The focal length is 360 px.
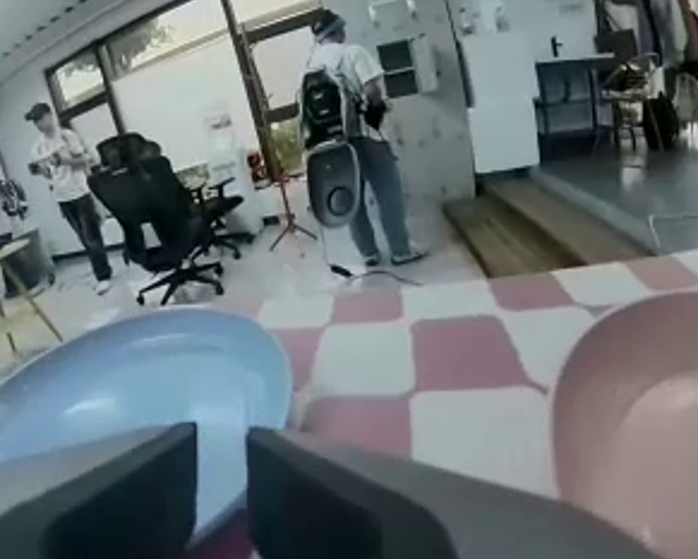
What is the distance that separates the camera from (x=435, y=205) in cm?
302.3

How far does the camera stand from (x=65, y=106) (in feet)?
10.700

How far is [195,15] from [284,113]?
1.431 metres

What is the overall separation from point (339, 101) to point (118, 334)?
1.810 meters

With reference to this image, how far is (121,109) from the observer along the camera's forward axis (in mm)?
3339

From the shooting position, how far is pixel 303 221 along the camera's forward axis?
307.7cm

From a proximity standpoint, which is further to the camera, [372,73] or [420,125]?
[420,125]

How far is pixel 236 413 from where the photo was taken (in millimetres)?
218

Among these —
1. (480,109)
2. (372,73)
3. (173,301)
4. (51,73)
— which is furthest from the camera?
(51,73)

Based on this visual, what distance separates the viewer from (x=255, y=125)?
3431 mm

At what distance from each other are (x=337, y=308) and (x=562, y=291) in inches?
7.65

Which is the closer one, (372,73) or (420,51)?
(372,73)

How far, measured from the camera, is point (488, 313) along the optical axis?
0.298 metres

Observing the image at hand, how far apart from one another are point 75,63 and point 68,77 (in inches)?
8.62

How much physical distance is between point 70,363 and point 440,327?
12.20 inches

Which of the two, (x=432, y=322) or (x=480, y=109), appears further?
(x=480, y=109)

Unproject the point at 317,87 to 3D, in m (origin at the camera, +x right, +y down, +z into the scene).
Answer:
(-0.119, -0.996, 1.763)

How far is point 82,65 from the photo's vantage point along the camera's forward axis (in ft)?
10.074

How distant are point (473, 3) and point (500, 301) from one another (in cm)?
304.0

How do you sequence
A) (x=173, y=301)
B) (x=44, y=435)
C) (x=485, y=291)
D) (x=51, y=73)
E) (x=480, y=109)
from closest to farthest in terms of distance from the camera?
(x=44, y=435) → (x=485, y=291) → (x=173, y=301) → (x=480, y=109) → (x=51, y=73)

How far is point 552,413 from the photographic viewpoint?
7.86 inches

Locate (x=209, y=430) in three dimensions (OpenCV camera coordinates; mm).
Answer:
(-82, 97, 208)

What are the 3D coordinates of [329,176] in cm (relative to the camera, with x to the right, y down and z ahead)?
(-8.7, -54.0, 188.5)
